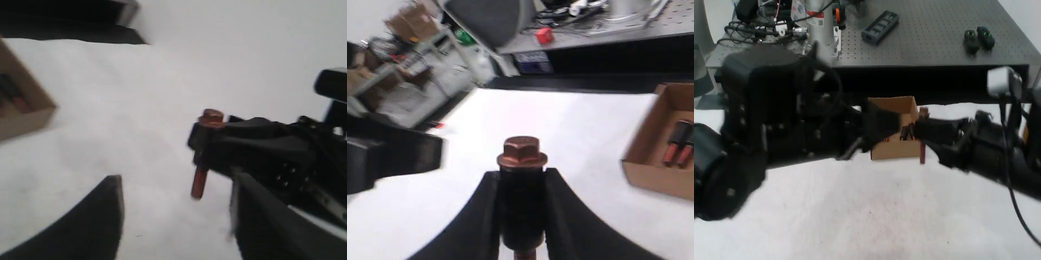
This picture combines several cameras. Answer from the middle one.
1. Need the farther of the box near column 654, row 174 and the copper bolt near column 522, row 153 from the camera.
box
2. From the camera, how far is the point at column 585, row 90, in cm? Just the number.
57.8
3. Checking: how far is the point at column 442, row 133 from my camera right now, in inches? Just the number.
28.3
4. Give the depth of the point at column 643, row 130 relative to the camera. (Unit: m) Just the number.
0.365
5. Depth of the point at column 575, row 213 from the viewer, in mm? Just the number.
89
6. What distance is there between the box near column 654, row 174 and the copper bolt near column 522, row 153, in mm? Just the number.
260
